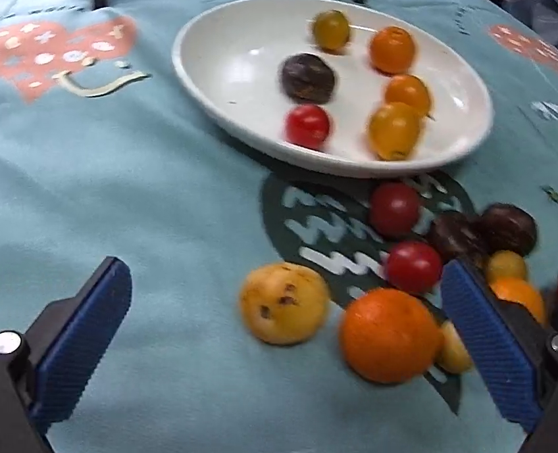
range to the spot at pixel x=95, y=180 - 0.22 metres.
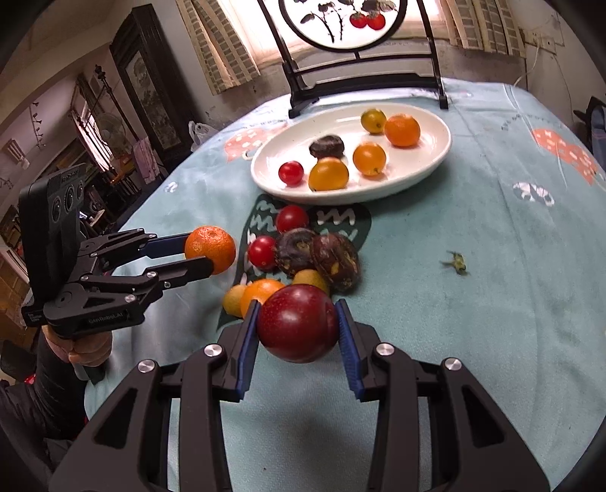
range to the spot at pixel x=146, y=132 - 1.50 metres.
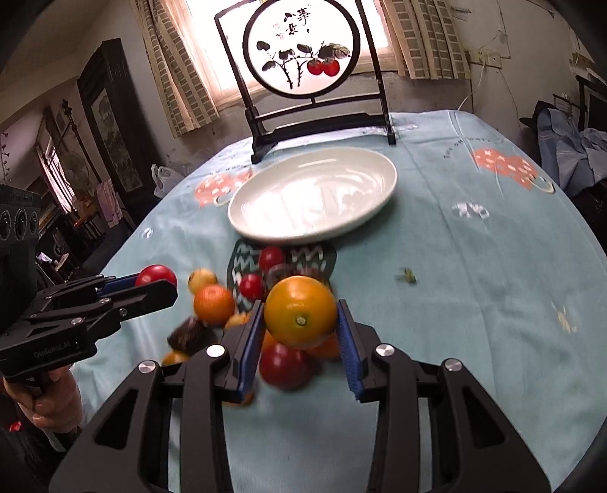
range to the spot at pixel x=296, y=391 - 0.16 metres.
